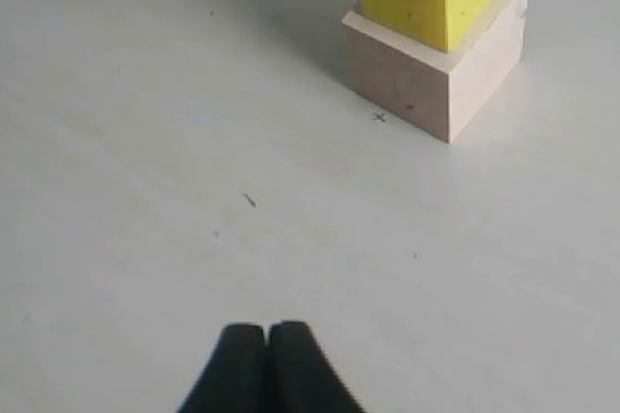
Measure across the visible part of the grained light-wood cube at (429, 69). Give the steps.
Actual span ≈ 11.3 cm
Opposite edges: (351, 86), (522, 49)
Span in pixels = √((522 − 351)² + (86 − 49)²) = 175 px
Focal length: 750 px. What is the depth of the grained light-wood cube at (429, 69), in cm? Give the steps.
Distance = focal length × actual span / span in pixels = 750 × 11.3 / 175 = 48.4 cm
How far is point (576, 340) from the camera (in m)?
0.418
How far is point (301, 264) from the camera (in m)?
0.476
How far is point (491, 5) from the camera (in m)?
0.440
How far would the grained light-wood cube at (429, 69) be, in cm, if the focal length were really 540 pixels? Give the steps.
Distance = focal length × actual span / span in pixels = 540 × 11.3 / 175 = 34.9 cm
